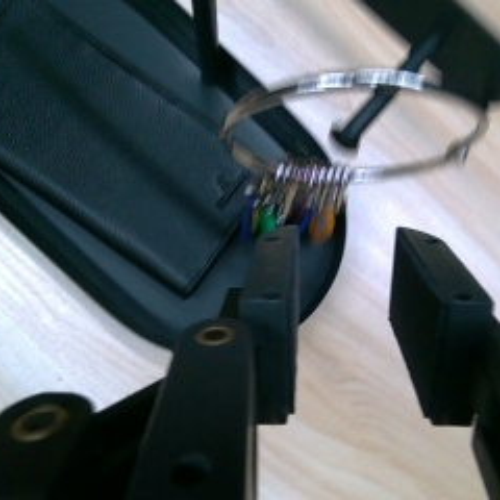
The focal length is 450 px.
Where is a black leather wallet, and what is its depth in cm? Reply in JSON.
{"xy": [82, 130], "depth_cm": 27.1}
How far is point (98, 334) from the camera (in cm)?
27.1
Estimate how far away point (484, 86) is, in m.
0.12
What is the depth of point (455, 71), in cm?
12.5
